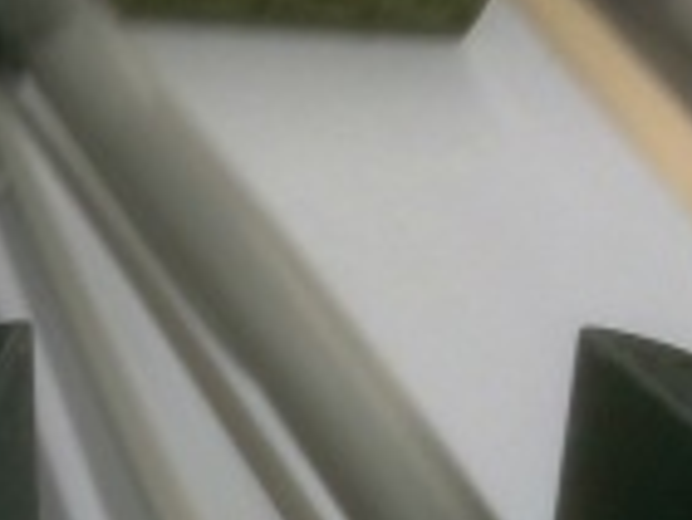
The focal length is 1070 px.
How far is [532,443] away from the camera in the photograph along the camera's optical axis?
0.340m

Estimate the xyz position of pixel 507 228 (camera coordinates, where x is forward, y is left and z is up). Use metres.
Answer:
(0.417, -0.059, 0.011)

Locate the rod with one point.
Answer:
(321,424)

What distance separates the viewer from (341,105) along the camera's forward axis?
431 mm

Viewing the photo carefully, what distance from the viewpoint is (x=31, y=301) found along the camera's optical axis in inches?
11.78

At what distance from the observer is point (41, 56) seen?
0.512 feet

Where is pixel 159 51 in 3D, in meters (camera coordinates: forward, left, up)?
(0.410, 0.073, 0.080)

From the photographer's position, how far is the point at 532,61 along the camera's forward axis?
518mm

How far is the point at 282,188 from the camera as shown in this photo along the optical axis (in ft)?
1.247

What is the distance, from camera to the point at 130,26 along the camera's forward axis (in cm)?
41.4

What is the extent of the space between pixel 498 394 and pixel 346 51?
0.591 ft

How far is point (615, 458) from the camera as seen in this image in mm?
96
